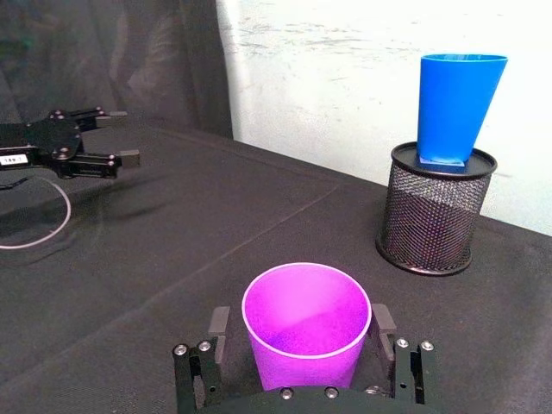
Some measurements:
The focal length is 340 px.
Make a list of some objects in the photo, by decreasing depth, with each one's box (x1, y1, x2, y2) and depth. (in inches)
black mesh pen holder: [376, 142, 497, 276]; 11.0 in
blue plastic cup: [417, 54, 507, 164]; 10.1 in

